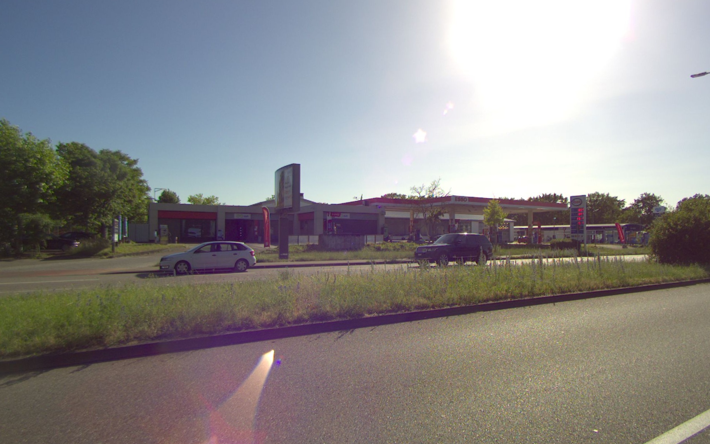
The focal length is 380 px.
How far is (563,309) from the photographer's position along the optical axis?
702 cm

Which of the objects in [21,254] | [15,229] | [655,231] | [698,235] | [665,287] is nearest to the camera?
[665,287]

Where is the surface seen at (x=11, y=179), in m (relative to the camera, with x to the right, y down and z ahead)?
(-20.57, -2.45, 23.26)

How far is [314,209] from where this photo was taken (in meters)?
44.4

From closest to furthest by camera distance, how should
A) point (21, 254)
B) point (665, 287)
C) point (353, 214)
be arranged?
point (665, 287), point (21, 254), point (353, 214)

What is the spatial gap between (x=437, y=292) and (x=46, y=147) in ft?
95.2

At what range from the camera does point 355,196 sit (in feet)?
173

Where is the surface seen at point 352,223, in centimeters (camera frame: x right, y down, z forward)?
(-27, 15, 4728)

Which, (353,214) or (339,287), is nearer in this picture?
(339,287)

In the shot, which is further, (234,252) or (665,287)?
(234,252)

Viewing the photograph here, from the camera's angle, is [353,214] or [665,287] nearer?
[665,287]

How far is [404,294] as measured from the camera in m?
6.88

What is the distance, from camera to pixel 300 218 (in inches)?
1966

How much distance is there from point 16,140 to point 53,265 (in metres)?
10.5

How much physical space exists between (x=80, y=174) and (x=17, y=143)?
5.34 metres

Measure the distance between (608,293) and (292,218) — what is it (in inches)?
1736

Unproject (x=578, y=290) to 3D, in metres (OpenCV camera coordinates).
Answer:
(5.27, 1.54, 8.91)

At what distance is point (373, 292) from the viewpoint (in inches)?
266

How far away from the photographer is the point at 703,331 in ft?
18.4

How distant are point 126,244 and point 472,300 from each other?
2790 centimetres

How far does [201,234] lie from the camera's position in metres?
46.0

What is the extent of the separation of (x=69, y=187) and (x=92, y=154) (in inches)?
213

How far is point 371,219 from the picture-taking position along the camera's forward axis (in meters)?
48.7
